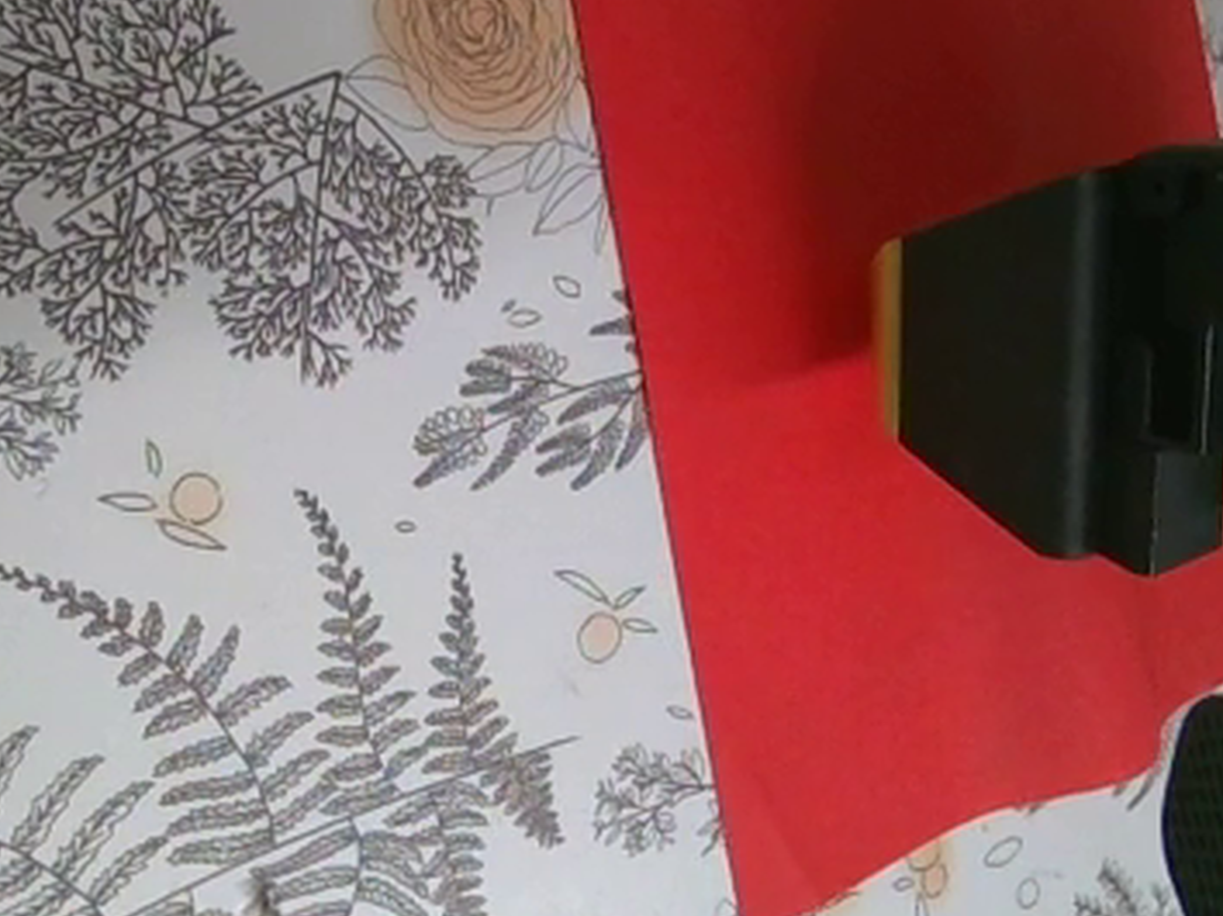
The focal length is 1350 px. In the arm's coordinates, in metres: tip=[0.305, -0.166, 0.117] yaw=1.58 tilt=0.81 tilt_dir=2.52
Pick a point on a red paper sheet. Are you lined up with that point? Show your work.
Red paper sheet: pixel (851, 43)
Going straight down, the gripper lands at: (99, 645)
Offset right in the image ≈ 0.145 m
Offset up in the image ≈ 0.108 m
Image right, in the arm's axes = (cos(yaw), sin(yaw)) = (cos(1.58), sin(1.58)) = (-0.009, 1.000)
Image up, in the arm's axes = (-sin(yaw), cos(yaw)) = (-1.000, -0.009)
Move = offset right * image right + offset up * image up = 0.145 * (-0.009, 1.000) + 0.108 * (-1.000, -0.009) = (-0.109, 0.144) m
Target = tip + move = (0.305, -0.166) + (-0.109, 0.144) = (0.196, -0.022) m
Length of the move = sqrt((-0.109)^2 + 0.144^2) = 0.181 m
Lined up (within 0.02 m)? 0.181 >= 0.02, so no
